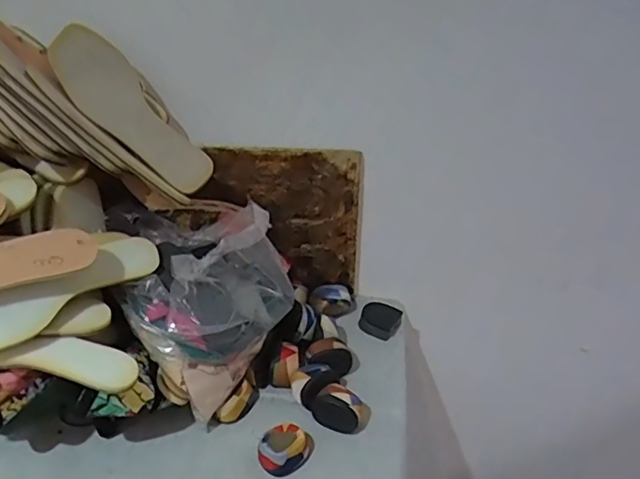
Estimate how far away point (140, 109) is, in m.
0.65
